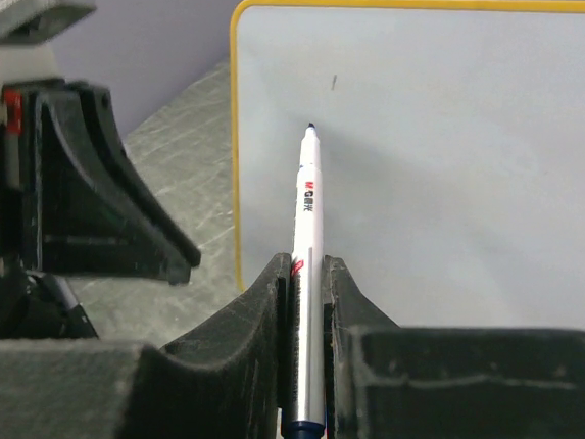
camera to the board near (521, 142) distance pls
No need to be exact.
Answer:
~258 mm.
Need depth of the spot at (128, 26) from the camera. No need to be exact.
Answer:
~715 mm.
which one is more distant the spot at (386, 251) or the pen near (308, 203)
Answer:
The spot at (386, 251).
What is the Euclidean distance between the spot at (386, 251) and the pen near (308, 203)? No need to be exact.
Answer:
~187 mm.
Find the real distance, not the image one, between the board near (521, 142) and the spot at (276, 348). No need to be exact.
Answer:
~224 mm.
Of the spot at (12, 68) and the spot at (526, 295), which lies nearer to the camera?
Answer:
The spot at (12, 68).
